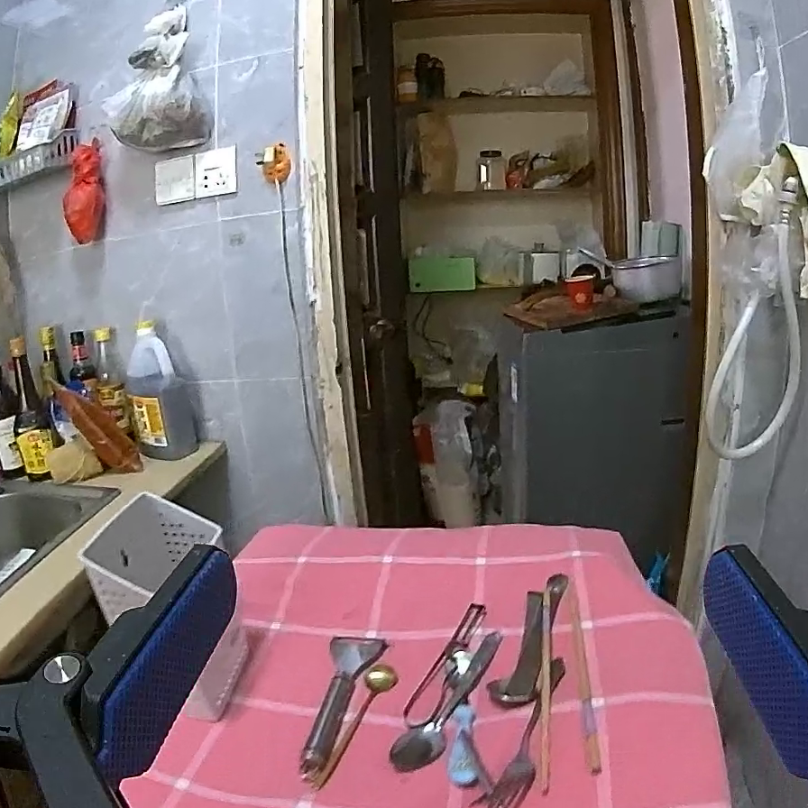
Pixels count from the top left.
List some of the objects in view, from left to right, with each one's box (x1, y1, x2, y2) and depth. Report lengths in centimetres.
1. sauce bottle: [9, 337, 55, 482]; 78.4 cm
2. red plastic bag: [62, 139, 106, 243]; 81.3 cm
3. white plastic basket: [78, 492, 248, 721]; 39.9 cm
4. sauce bottle: [94, 326, 132, 435]; 96.0 cm
5. peeler: [300, 636, 388, 775]; 46.1 cm
6. gold spoon: [310, 664, 399, 791]; 43.1 cm
7. metal spoon: [390, 631, 501, 773]; 35.5 cm
8. gray refrigerator: [498, 307, 693, 572]; 133.7 cm

